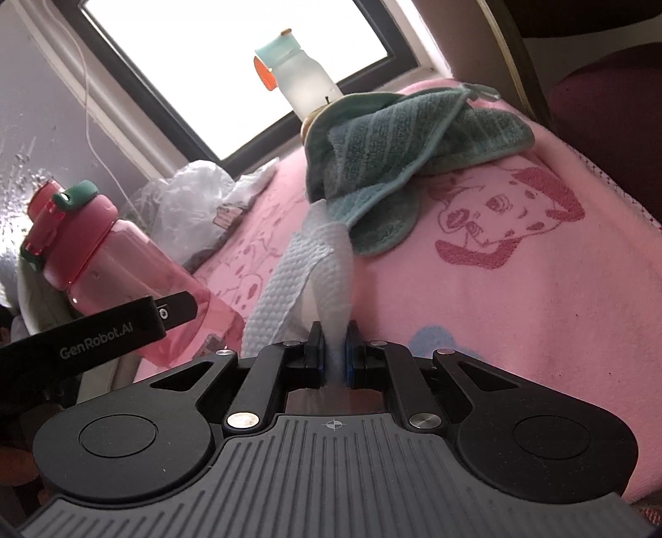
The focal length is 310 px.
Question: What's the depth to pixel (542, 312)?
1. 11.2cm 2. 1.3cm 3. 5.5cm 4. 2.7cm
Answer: 1

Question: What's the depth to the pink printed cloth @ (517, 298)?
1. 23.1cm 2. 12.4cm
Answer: 2

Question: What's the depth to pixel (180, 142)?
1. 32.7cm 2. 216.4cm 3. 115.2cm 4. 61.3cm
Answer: 4

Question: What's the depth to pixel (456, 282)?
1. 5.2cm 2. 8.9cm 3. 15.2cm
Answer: 3

